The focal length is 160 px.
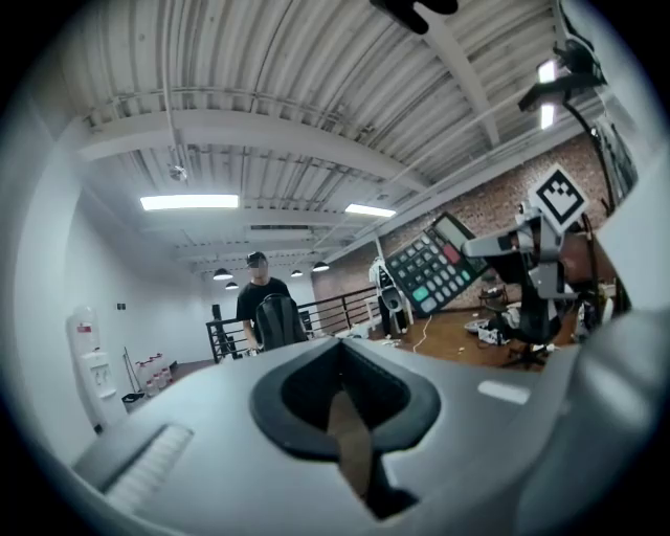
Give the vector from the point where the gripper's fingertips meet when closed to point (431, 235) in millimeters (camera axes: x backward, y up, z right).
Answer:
(-133, 103, 155)

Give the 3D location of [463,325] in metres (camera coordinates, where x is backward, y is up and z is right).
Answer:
(-2.133, -1.024, 2.134)

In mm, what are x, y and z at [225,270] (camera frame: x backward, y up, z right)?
(-3380, -156, -2683)

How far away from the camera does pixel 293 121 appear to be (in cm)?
130.0

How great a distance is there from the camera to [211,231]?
2976 millimetres

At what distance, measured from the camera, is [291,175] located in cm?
214.9

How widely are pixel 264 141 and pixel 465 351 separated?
3.128 meters

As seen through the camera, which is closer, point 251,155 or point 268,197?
point 251,155

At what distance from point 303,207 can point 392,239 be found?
7.847 ft

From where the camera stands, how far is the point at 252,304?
124.3cm

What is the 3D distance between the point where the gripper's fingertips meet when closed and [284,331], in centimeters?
93.7

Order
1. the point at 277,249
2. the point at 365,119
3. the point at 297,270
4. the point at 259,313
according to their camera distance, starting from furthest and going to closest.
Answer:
the point at 297,270
the point at 277,249
the point at 365,119
the point at 259,313

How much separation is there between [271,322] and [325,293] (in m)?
4.981

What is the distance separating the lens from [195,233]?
282.1cm

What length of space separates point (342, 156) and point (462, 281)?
1889 millimetres

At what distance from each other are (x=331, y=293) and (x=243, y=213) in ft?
13.228

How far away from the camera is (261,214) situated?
274.4 centimetres

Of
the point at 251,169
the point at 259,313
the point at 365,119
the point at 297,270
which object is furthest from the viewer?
the point at 297,270

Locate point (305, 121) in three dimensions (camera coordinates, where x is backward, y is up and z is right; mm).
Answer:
(-1363, 1560, -338)

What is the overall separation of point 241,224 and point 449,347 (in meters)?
3.795

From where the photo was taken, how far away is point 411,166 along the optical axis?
1932mm

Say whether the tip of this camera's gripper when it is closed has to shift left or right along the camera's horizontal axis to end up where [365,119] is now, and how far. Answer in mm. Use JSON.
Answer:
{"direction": "right", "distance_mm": 340}

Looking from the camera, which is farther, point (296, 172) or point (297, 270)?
point (297, 270)

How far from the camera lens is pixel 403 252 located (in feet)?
0.830

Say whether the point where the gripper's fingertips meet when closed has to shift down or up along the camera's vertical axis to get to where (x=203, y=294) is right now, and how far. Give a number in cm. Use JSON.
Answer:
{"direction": "down", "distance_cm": 92.7}

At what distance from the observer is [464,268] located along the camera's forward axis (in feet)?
0.692
